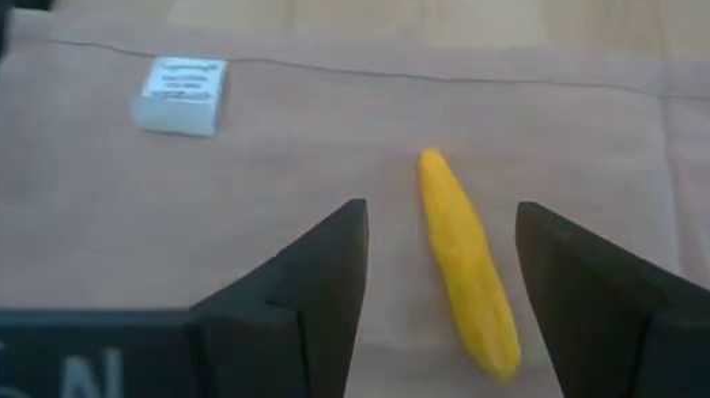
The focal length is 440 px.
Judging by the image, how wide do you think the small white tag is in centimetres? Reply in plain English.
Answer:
Probably around 2.7 cm.
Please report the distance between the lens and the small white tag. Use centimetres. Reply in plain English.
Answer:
It's 14.8 cm away.
